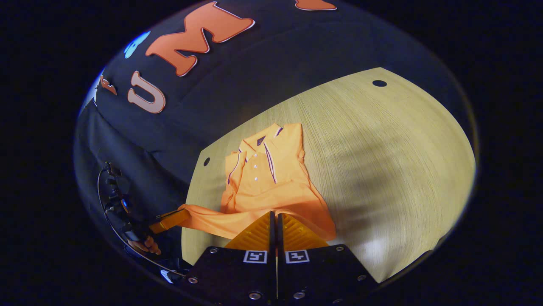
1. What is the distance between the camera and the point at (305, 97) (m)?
0.449 meters
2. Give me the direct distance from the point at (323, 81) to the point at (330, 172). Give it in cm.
41.6 centimeters
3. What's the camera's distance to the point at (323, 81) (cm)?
42.7 centimeters
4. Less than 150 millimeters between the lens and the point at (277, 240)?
Yep
